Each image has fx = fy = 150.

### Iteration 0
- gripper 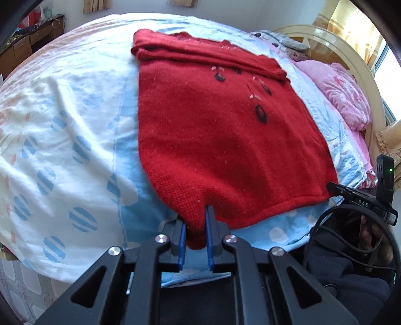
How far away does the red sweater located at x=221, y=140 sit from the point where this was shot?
0.154 m

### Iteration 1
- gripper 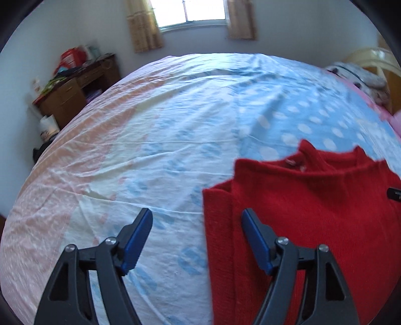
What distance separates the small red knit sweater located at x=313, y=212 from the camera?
0.115 m
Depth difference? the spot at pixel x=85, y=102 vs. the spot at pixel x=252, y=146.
1.004 m
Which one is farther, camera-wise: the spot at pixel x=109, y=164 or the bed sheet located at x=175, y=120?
The bed sheet located at x=175, y=120

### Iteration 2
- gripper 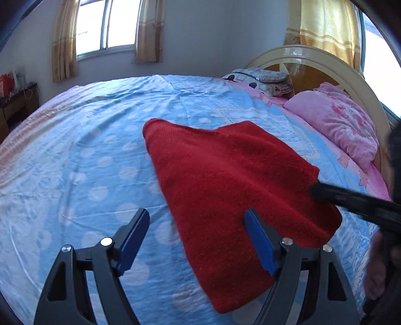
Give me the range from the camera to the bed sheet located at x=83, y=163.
0.212 m
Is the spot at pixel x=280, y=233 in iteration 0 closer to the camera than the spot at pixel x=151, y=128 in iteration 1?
Yes
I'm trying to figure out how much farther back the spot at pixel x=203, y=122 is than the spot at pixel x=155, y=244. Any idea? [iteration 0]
0.085 m
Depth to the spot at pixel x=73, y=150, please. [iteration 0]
0.109 m
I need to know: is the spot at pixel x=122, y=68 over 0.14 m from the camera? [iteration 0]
Yes
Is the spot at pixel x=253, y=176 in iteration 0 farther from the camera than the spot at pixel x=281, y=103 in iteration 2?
No
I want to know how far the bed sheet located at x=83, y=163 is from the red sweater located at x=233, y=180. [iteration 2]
0.241 m
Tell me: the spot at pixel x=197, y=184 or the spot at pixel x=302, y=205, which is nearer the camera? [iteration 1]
The spot at pixel x=302, y=205
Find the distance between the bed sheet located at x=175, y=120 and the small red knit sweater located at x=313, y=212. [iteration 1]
0.256 m
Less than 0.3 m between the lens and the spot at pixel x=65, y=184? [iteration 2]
Yes
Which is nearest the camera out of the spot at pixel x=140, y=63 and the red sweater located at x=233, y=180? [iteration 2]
The red sweater located at x=233, y=180
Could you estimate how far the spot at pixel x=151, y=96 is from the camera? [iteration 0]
0.152 m
